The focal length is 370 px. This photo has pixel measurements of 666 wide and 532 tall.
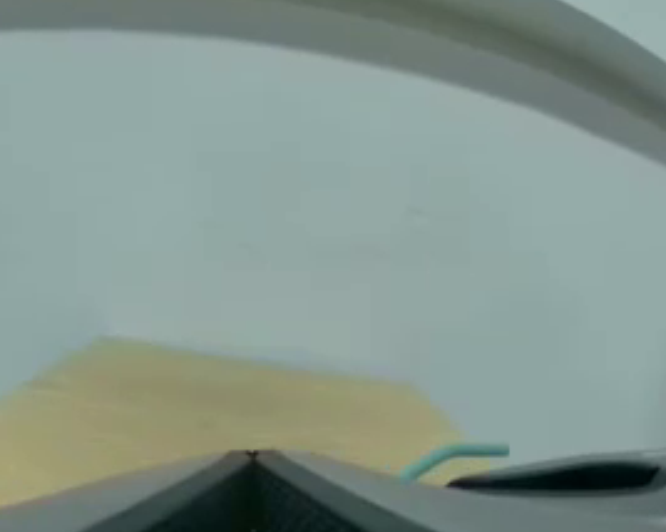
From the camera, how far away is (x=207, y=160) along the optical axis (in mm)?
601

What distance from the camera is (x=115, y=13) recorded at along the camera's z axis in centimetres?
52.5

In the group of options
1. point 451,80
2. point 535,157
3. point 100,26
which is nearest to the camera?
point 100,26

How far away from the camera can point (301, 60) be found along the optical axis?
620 millimetres

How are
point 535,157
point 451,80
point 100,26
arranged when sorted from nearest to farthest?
point 100,26 < point 451,80 < point 535,157

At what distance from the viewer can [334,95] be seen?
642 mm

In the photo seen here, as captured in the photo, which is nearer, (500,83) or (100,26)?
(100,26)

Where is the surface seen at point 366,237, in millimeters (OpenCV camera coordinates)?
(61, -51, 685)

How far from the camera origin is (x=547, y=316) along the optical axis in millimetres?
807

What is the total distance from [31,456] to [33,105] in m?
0.607

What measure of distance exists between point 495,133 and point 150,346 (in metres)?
0.770

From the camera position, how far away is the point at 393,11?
650 millimetres

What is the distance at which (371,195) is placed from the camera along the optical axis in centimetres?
67.8

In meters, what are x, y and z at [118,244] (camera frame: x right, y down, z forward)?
(-0.370, -0.036, 0.578)

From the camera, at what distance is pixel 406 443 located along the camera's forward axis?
1.566 ft

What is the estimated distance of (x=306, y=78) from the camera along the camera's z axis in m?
0.626

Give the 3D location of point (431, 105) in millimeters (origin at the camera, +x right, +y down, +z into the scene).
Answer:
(193, -297, 687)

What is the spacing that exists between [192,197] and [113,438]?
0.411m

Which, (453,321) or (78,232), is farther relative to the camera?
(453,321)

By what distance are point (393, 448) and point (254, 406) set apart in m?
0.189

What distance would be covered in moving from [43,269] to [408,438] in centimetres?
66.6

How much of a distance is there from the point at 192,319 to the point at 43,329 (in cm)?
29.5

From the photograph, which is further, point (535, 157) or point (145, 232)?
point (535, 157)
